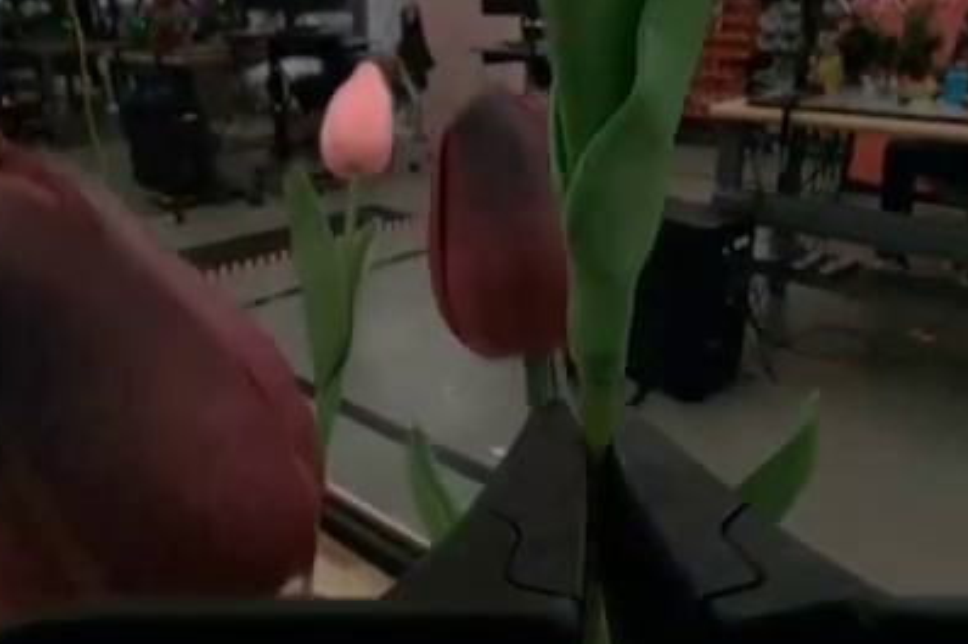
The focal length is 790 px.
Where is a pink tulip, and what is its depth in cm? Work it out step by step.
Location: (358, 115)
Edges: (356, 69), (356, 176)
Apparent size = 176 - 69 = 107 px
Actual size ≈ 4.7 cm
Distance from the camera = focal length * actual size / apparent size = 790 * 4.7 / 107 = 34.7 cm
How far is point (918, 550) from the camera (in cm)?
181.3
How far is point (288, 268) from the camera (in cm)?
354.9
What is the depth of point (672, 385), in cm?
244.4
